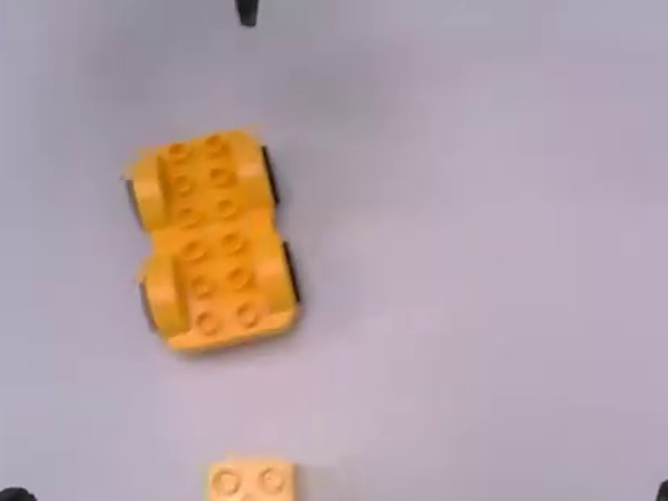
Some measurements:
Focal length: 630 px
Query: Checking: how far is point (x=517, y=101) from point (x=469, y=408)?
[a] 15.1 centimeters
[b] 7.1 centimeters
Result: [a] 15.1 centimeters
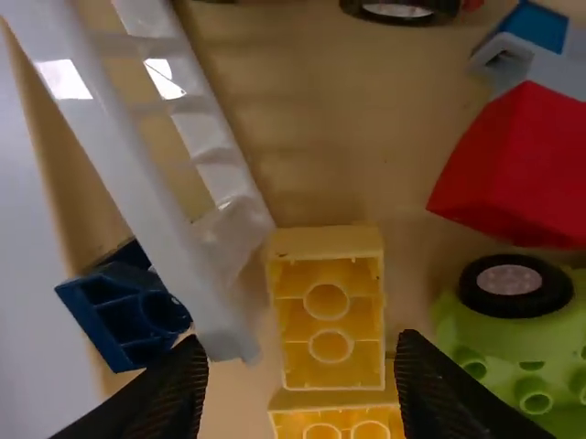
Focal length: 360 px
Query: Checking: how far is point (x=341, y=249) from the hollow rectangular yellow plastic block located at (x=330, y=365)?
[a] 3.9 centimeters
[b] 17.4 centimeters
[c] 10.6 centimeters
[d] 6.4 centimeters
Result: [a] 3.9 centimeters
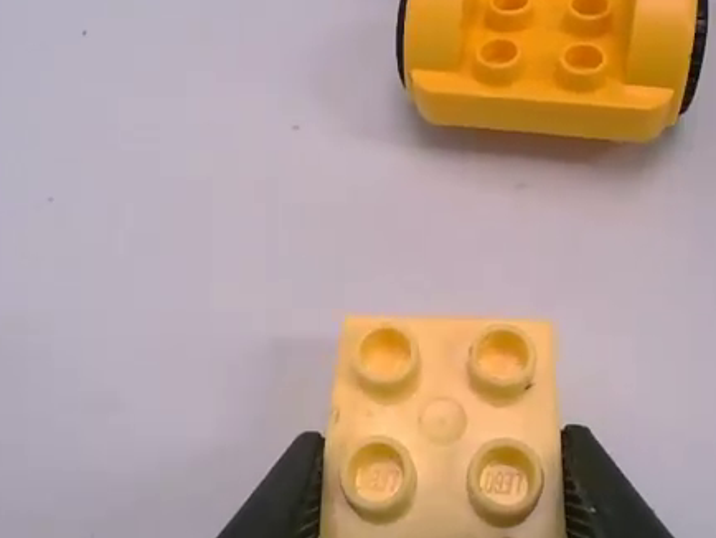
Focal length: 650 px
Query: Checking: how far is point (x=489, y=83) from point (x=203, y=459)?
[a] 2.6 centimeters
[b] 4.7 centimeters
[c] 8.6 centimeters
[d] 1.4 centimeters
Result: [c] 8.6 centimeters
